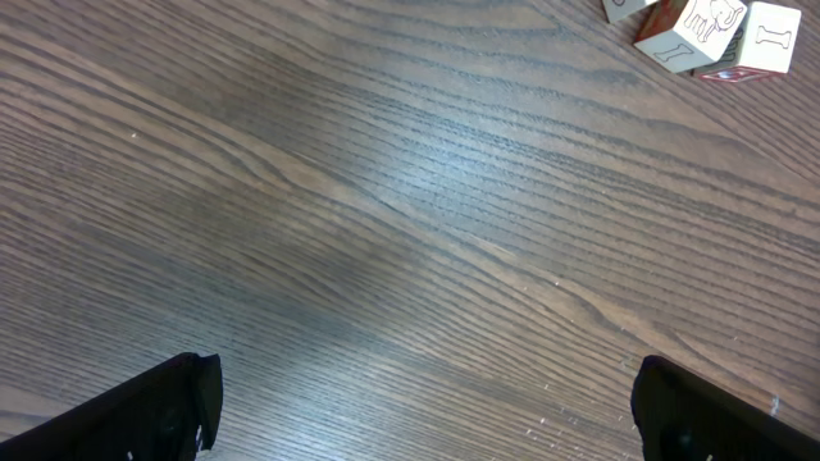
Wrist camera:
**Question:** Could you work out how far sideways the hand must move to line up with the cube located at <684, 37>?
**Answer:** Right by 13.3 cm

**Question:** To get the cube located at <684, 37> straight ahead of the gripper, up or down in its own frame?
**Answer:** Up

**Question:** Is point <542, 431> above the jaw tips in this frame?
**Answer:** No

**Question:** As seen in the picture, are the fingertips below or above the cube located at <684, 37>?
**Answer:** Below

